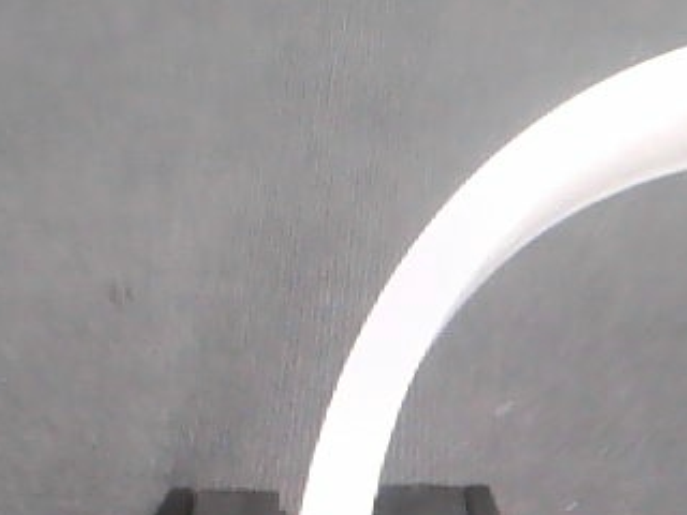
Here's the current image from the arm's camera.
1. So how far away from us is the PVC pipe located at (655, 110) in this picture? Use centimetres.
It's about 11.8 cm away.
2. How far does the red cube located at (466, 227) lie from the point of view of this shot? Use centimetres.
I can't tell, because I don't see any red cube.
